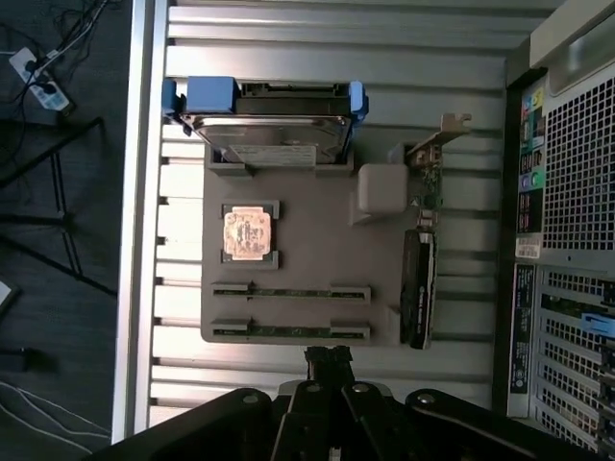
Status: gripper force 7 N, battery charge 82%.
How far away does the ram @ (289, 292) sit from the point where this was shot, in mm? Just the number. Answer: 351
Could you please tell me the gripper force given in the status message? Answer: The gripper force is 7 N.
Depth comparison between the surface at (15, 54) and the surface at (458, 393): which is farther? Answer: surface at (15, 54)
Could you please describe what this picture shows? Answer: A view from above a gripper shows computer parts, including a hard drive, a processor and two memory sticks, set in a grey holder on a ribbed metal surface beside an open computer case.
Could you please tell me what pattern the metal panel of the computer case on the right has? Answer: It has a grid of many small dark holes.
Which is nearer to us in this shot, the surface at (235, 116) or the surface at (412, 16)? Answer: surface at (235, 116)
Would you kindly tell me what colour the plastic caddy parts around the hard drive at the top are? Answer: They are blue.
